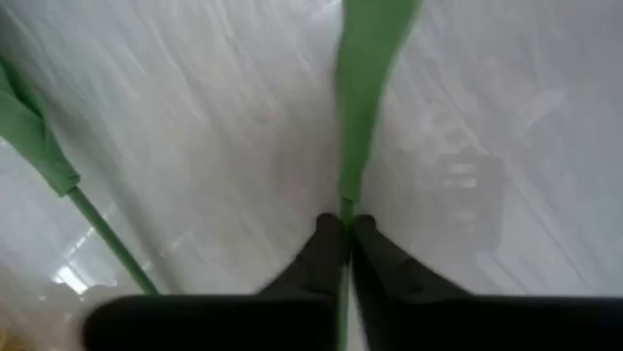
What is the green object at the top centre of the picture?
Leaf

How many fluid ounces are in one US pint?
16 fluid ounces

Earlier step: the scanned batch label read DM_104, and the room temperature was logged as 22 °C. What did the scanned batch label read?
The scanned batch label read DM_104.

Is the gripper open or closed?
Closed

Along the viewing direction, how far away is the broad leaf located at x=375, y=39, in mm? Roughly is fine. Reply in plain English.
About 84 millimeters from the camera.

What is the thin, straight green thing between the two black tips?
A plant stem

